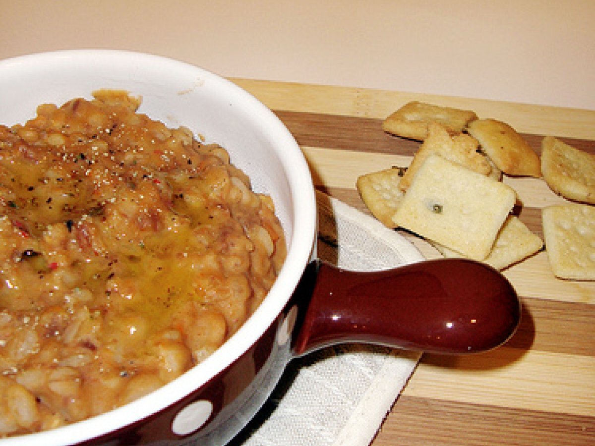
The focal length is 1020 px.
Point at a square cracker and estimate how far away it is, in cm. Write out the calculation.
Position in the image: (455, 207)
Opposite edges: (407, 193), (503, 221)
Size in the image = √((503 - 407)² + (221 - 193)²) = 100 px
Real size ≈ 3.8 cm
Distance = focal length · real size / size in the image = 1020 · 3.8 / 100 = 38.8 cm
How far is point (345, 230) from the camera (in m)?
0.374
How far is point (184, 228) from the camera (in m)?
0.296
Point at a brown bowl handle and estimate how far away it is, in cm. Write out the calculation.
Position in the image: (408, 306)
Opposite edges: (305, 310), (519, 305)
Size in the image = √((519 - 305)² + (310 - 305)²) = 214 px
Real size ≈ 5.9 cm
Distance = focal length · real size / size in the image = 1020 · 5.9 / 214 = 28.1 cm
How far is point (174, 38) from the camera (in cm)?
50.3
